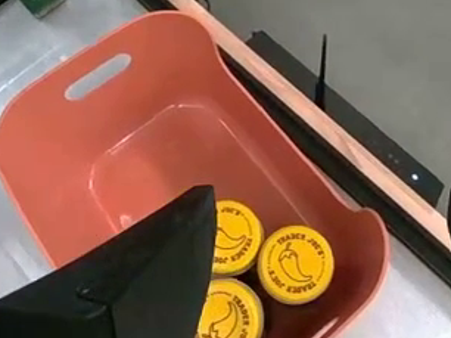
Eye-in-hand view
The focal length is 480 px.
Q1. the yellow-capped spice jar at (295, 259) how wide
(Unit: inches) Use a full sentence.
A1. The real-world width of the yellow-capped spice jar at (295, 259) is close to 2.1in.

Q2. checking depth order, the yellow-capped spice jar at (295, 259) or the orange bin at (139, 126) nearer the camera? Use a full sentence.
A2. Checking the yellow-capped spice jar at (295, 259) against the orange bin at (139, 126), the one with less depth is the yellow-capped spice jar.

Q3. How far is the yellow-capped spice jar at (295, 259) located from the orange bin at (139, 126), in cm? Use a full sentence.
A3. As the crow flies, the yellow-capped spice jar at (295, 259) to the orange bin at (139, 126) is 22.5cm.

